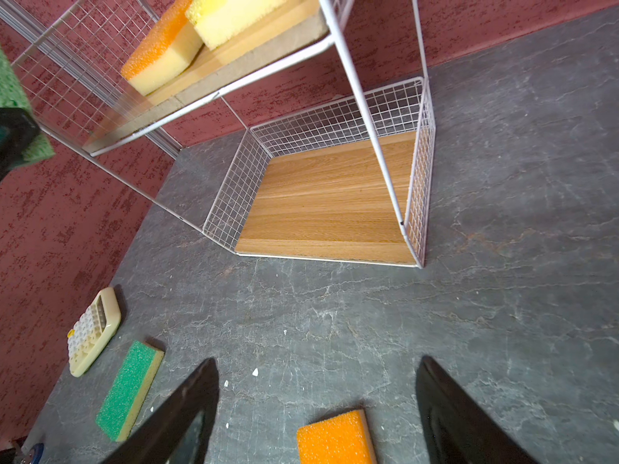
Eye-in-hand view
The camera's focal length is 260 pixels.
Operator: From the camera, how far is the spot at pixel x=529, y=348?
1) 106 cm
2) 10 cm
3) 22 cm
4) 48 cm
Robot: 3
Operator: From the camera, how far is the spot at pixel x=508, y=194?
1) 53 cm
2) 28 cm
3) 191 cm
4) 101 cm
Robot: 2
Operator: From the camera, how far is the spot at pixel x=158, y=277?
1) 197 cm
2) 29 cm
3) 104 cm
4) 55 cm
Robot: 4
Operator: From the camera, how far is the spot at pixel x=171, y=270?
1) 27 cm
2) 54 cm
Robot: 2
